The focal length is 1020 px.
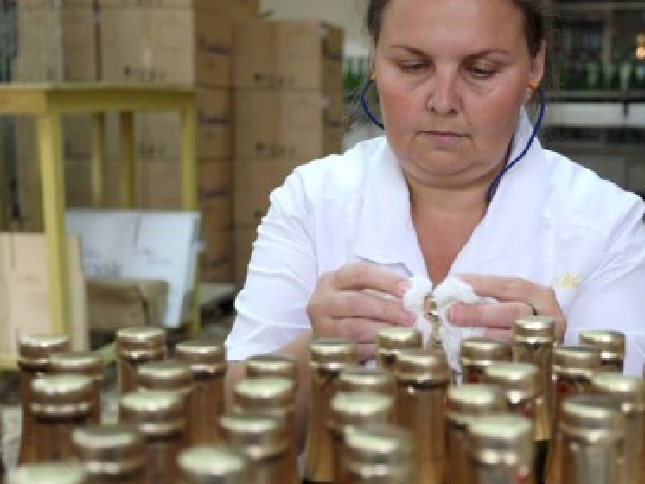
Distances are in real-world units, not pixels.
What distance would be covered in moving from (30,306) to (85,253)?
547mm

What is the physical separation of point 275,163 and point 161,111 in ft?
2.96

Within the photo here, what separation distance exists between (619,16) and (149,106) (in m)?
10.3

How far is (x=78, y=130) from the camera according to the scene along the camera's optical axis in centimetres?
427

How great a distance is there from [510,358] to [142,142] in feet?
12.2

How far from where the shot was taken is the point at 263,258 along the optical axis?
1.26m

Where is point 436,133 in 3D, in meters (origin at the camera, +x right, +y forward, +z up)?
(0.13, 1.12, 0.12)

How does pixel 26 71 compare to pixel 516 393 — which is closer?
pixel 516 393

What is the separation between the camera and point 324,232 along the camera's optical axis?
4.24ft

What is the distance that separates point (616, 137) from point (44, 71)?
6664 millimetres

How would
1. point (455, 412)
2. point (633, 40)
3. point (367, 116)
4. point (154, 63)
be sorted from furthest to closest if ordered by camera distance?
point (633, 40) → point (154, 63) → point (367, 116) → point (455, 412)

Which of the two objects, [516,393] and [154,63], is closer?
[516,393]

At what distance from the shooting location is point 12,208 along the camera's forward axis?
4137 mm

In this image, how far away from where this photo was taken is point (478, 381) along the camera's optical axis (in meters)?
0.61

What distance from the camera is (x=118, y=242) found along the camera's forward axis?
3.47 m

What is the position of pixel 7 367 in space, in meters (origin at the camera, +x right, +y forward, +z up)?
(-0.86, 2.83, -0.34)

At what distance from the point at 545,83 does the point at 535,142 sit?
0.11 meters

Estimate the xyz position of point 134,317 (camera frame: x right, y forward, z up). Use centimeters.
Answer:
(-59, 322, -24)

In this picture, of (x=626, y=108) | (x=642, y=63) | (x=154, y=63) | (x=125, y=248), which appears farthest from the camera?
(x=642, y=63)

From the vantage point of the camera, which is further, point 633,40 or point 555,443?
point 633,40

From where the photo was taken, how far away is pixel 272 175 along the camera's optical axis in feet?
15.2

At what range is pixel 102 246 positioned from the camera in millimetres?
3483

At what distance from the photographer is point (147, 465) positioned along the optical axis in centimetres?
48
